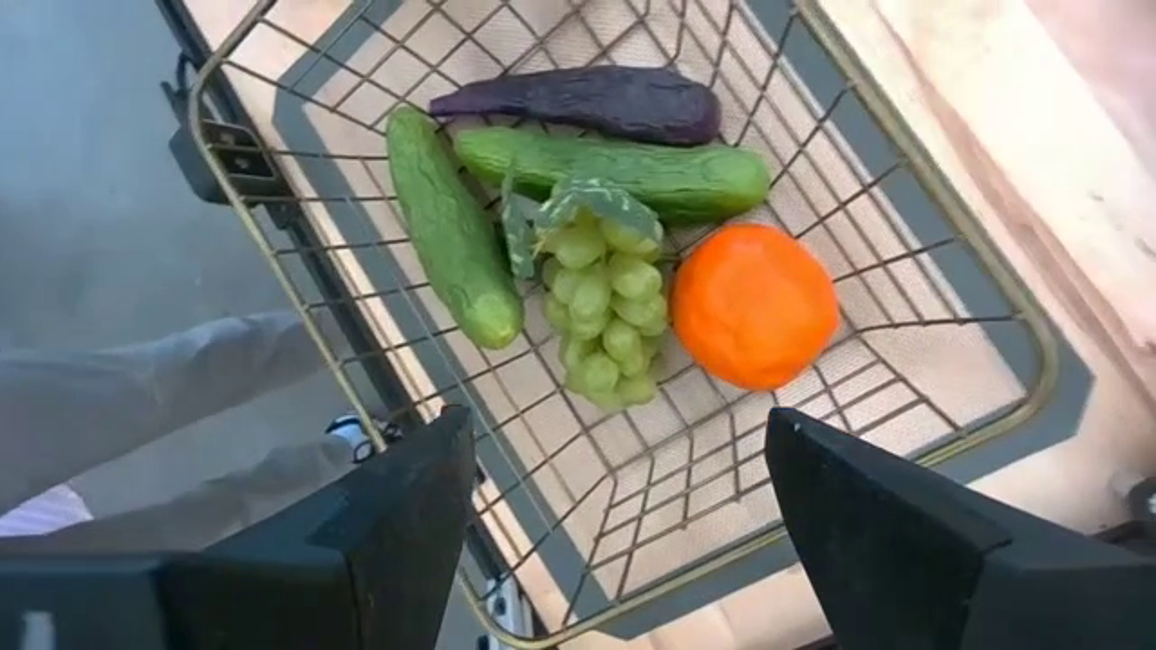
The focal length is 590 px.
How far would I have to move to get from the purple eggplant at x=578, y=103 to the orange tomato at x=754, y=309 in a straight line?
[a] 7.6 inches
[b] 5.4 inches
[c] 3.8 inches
[b] 5.4 inches
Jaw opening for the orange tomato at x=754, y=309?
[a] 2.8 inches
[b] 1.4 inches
[a] 2.8 inches
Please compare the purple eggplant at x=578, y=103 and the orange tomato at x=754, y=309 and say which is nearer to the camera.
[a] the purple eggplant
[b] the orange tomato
[b] the orange tomato
